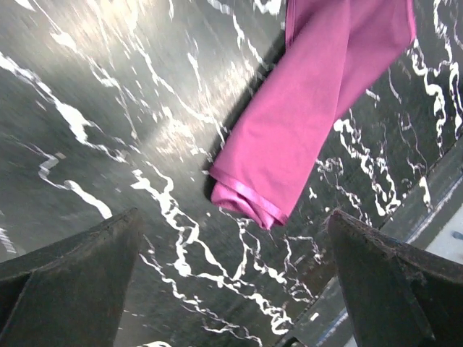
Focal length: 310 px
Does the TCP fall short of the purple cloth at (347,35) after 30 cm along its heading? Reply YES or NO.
NO

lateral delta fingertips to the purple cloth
9.6 cm right, more or less.

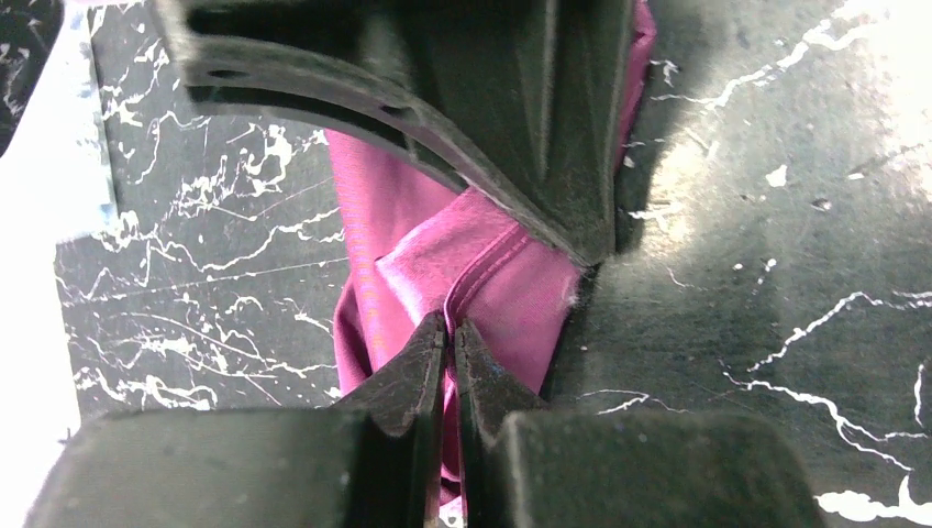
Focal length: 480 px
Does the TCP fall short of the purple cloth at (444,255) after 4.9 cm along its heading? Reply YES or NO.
NO

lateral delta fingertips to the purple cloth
0.2 cm left, more or less.

